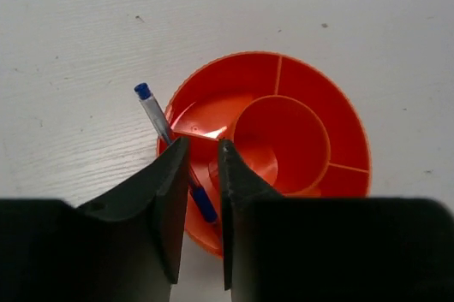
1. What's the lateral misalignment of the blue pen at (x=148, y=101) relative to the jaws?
left: 3.4cm
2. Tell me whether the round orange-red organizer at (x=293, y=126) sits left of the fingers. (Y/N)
N
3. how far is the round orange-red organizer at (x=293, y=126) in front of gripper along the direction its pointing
roughly 6.0cm
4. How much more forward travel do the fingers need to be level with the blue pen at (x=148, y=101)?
roughly 4.6cm
